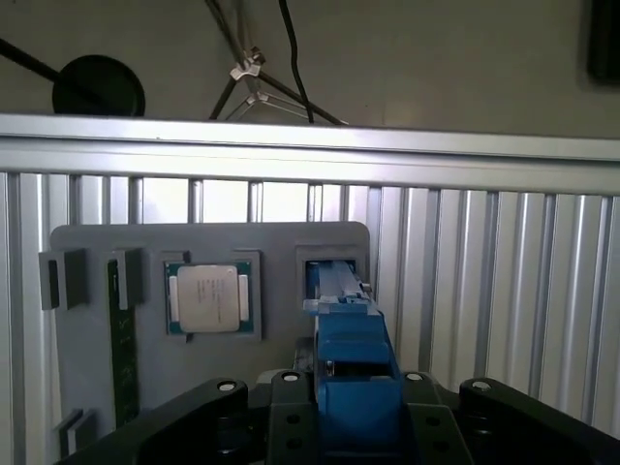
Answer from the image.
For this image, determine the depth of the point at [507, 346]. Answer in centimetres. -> Close to 26.3 cm.
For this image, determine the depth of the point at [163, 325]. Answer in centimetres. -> Close to 24.3 cm.
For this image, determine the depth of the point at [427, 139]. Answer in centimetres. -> Close to 25.2 cm.
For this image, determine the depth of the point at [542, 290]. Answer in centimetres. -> Close to 26.3 cm.
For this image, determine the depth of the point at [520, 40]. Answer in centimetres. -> Close to 104.7 cm.
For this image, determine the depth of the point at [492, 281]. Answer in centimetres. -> Close to 26.1 cm.
